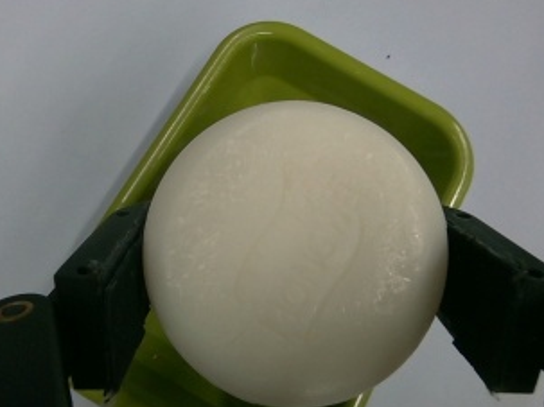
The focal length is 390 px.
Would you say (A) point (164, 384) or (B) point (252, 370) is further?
(A) point (164, 384)

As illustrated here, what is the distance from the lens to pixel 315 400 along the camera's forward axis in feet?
0.243

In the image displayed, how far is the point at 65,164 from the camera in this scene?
0.151m

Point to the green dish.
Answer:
[280, 69]

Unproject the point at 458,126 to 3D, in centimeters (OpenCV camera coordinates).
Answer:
(6.1, -2.5, 13.0)

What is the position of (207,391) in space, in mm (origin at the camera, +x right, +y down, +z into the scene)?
(-22, 65, 133)

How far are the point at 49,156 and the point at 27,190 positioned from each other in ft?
0.051

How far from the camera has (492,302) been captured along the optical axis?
0.074 m

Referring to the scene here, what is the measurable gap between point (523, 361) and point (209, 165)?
0.224ft

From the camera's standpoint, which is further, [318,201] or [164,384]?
[164,384]

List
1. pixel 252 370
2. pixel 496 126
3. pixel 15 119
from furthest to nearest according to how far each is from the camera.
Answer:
pixel 496 126 → pixel 15 119 → pixel 252 370

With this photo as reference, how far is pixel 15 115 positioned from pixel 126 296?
0.123 metres

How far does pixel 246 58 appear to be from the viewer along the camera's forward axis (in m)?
0.137

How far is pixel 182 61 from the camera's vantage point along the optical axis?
0.542 ft

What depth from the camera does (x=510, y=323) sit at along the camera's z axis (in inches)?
2.77

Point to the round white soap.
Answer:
(293, 251)

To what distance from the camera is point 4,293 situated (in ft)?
0.457

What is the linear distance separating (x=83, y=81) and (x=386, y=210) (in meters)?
0.140

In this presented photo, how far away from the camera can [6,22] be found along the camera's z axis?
0.159 m
